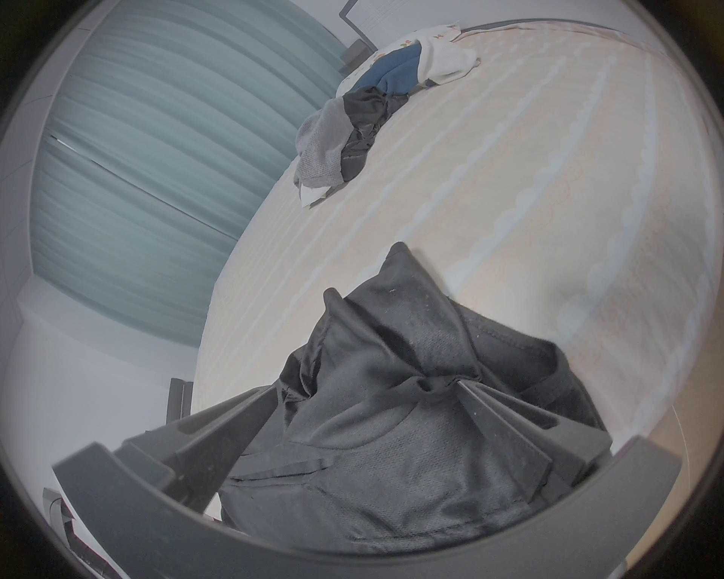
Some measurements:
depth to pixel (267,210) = 860 millimeters
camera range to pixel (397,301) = 148 millimeters
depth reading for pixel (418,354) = 130 millimeters
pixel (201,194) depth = 1089 millimeters
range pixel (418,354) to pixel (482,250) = 91 millimeters
